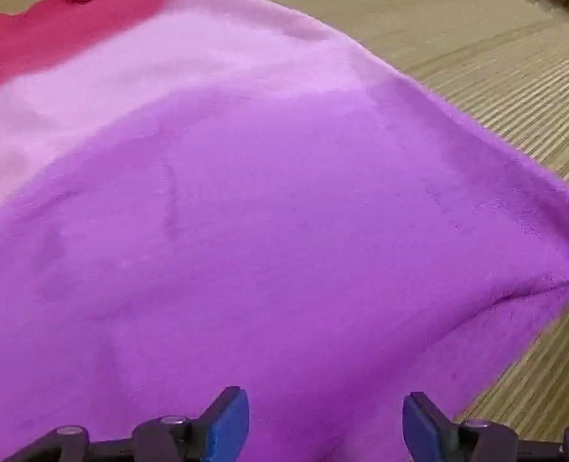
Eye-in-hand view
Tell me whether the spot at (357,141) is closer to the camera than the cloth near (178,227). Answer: no
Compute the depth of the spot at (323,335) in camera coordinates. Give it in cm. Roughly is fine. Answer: 18 cm
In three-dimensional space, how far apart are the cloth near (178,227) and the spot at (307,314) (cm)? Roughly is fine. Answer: 8 cm
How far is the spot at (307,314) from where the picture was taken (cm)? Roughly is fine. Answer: 19 cm
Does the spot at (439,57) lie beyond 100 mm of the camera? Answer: yes
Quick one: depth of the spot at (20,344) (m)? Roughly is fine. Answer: 0.19 m
